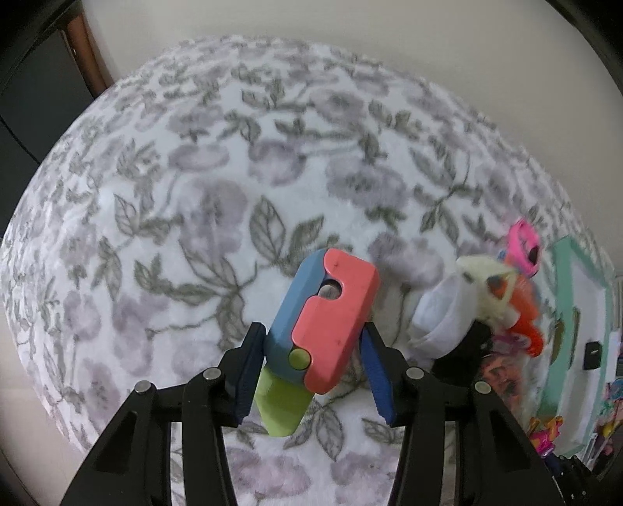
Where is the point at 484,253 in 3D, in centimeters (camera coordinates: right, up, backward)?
(16.5, 1.4, -18.5)

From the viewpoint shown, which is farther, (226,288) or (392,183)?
(392,183)

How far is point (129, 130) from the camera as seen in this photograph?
21.2 cm

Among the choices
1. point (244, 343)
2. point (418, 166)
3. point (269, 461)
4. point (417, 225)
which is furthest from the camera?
point (418, 166)

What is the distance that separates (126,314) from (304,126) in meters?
0.240

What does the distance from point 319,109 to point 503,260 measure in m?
0.243

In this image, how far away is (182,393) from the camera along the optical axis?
2.63 inches

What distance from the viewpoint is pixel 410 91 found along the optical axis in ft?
0.832

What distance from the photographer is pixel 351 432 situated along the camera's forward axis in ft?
0.454

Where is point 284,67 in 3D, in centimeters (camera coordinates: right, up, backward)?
(-3.7, 29.0, -25.6)

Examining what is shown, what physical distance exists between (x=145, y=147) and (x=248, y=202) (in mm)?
165

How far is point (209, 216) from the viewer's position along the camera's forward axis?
0.178 metres

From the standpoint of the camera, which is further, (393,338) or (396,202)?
(396,202)

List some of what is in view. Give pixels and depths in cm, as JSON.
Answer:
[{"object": "floral blanket", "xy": [175, 195], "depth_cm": 18.2}]

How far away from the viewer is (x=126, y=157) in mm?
197

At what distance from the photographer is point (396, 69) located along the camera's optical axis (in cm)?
27.4

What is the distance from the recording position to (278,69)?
25.3 cm

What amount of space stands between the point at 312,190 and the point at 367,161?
6.4 cm
